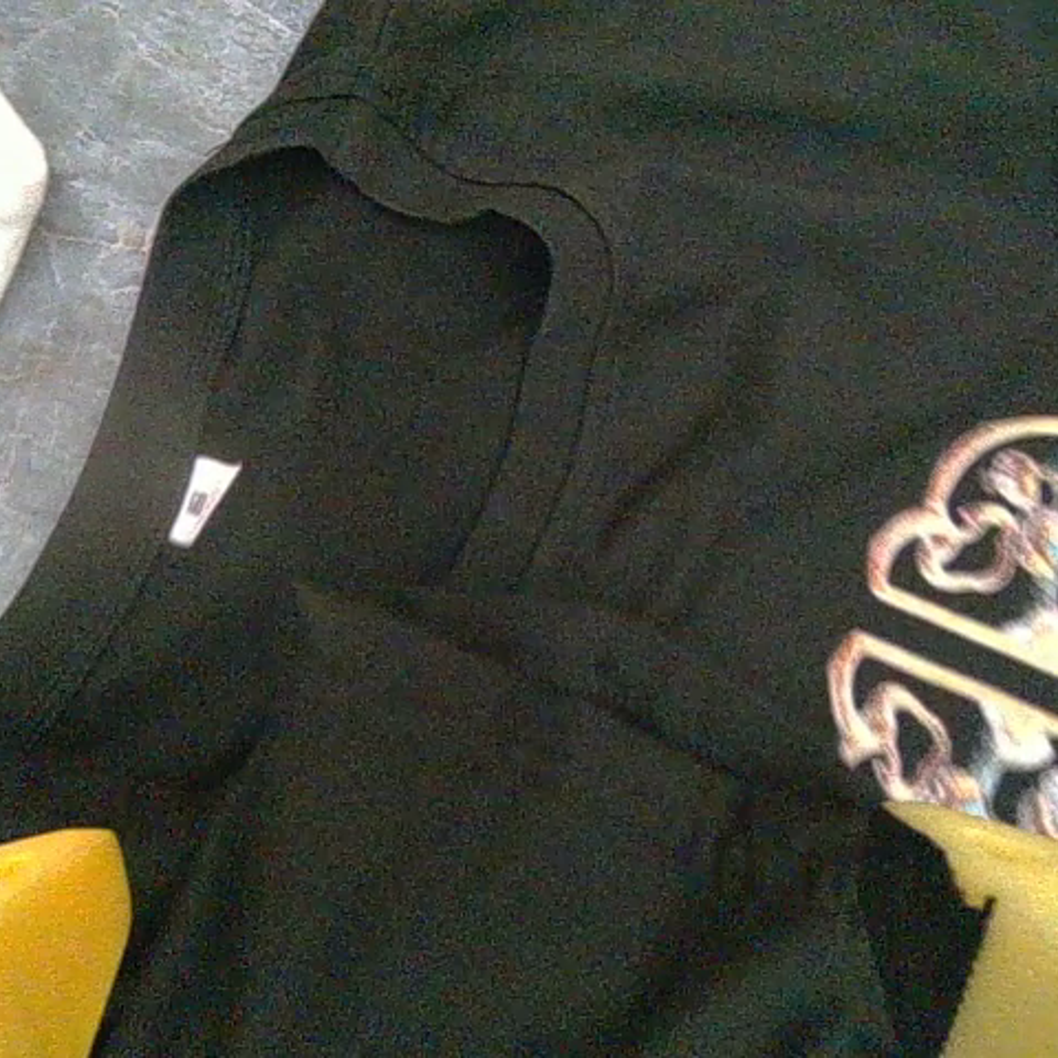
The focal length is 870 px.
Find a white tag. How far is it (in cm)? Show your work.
Location: (212, 474)
Edges: (189, 545), (219, 462)
Size in pixels = √((219 - 189)² + (545 - 462)²) = 88 px
Actual size ≈ 1.9 cm
Distance from the camera = focal length × actual size / size in pixels = 870 × 1.9 / 88 = 18.8 cm
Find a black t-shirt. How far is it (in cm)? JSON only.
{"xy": [693, 386], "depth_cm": 20.0}
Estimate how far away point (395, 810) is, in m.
0.18
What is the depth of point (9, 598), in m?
0.19
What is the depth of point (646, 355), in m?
0.20
